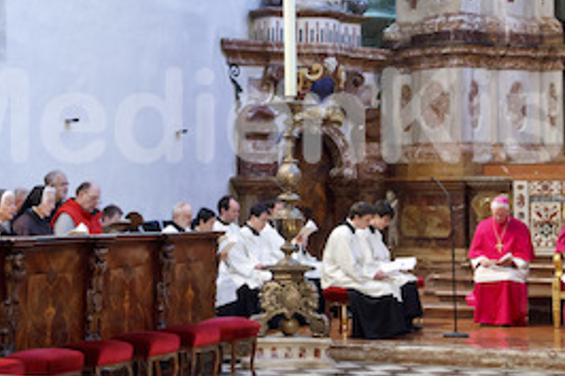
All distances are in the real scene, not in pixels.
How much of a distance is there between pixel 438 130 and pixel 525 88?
1.28m

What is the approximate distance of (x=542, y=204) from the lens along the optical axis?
15478mm

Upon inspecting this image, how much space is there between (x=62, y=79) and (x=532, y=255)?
5.17 m

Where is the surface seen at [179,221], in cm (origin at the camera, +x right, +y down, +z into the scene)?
(-88, 29, 1143)

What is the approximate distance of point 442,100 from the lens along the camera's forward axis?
55.9ft

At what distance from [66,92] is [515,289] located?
16.0ft

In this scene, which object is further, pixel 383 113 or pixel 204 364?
pixel 383 113

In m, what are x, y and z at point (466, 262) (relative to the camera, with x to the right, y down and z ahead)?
(2.13, 0.86, 15.70)

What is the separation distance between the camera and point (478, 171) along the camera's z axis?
16.7 metres

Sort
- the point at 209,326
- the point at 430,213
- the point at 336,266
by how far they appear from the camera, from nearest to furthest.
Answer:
1. the point at 209,326
2. the point at 336,266
3. the point at 430,213

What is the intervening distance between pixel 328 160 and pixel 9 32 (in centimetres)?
596

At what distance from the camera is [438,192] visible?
663 inches

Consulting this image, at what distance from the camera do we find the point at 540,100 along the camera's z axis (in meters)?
17.3

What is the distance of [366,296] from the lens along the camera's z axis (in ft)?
41.2

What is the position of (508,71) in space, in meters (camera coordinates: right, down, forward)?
(2.90, -1.50, 17.26)

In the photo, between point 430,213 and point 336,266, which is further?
point 430,213

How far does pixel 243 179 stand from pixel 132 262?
24.0ft

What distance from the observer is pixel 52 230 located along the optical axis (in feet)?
31.9

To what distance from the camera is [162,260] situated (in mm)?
9553

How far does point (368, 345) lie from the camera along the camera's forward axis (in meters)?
12.0

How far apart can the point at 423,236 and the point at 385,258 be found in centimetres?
365

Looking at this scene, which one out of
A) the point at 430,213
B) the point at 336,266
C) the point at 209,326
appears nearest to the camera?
the point at 209,326

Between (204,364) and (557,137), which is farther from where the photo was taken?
(557,137)
